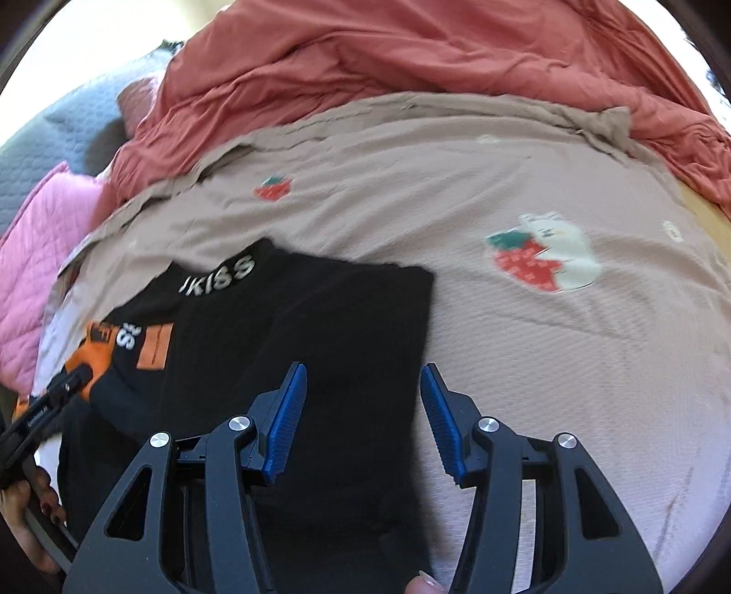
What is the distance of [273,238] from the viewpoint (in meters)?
0.260

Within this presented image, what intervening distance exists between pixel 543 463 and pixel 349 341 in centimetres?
13.5

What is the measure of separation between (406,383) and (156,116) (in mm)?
814

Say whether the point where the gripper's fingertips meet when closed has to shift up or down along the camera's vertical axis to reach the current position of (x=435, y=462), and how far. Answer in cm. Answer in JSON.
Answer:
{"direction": "down", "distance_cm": 5.0}

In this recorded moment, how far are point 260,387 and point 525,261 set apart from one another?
20.9cm

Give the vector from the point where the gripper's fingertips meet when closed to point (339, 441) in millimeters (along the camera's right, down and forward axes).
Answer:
(-14, 42, 14)

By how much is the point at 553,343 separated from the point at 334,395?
0.468 ft

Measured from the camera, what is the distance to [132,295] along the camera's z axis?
0.934ft

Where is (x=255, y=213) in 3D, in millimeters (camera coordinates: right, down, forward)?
(-121, -99, 291)

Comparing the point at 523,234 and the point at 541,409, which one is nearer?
the point at 541,409

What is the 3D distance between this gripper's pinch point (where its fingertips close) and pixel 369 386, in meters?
0.032

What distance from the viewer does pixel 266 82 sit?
14.04 inches

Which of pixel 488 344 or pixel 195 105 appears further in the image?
pixel 195 105

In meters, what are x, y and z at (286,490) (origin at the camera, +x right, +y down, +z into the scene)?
(-0.044, 0.109, 0.130)

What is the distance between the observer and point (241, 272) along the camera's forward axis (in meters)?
0.239

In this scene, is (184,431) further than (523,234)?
No

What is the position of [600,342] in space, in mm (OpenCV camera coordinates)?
(160, 28, 137)

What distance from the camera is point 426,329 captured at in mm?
171

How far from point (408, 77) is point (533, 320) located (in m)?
0.417

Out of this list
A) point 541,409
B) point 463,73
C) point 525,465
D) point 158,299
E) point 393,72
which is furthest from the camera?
point 393,72

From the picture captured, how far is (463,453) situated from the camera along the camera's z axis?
0.068 metres

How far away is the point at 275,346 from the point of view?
18.8cm

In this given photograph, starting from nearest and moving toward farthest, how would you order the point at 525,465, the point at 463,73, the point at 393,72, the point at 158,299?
1. the point at 525,465
2. the point at 158,299
3. the point at 463,73
4. the point at 393,72

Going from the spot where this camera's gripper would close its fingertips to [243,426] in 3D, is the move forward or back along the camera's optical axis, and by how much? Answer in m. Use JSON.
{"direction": "back", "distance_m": 0.056}

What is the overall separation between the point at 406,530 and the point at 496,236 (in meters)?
0.213

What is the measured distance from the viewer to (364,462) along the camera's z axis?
13.2 centimetres

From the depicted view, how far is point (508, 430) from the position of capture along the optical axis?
2.78 inches
